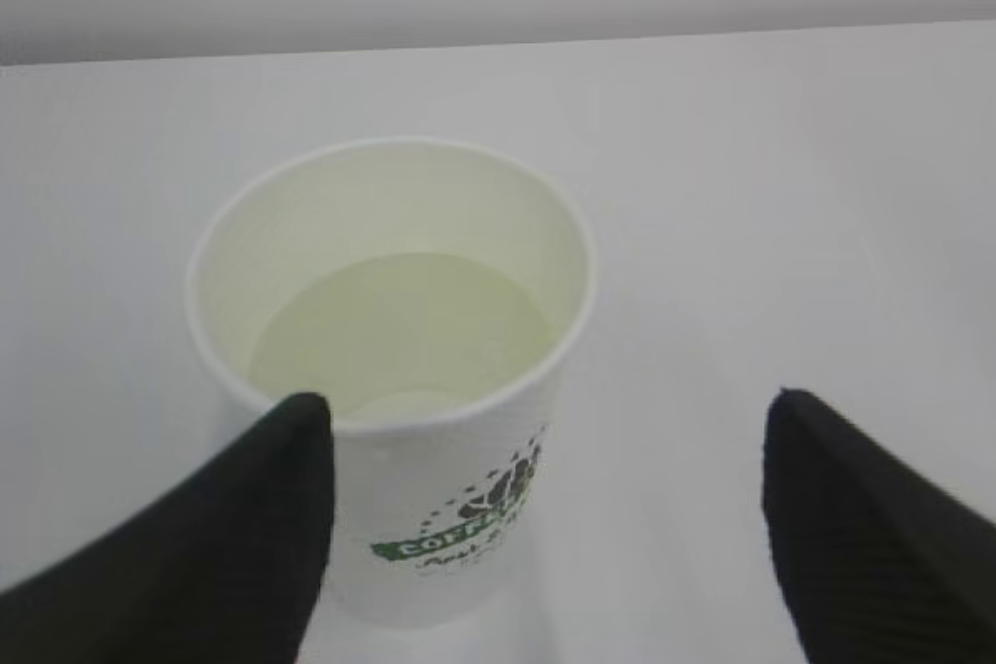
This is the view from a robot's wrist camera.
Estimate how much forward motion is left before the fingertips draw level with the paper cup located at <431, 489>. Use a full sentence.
Depth-wise, along the approach, the paper cup located at <431, 489> lies in front of the fingers by 0.037 m.
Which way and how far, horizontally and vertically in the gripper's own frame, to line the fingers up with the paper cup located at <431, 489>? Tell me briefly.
The gripper should go 0.023 m left and 0.036 m down.
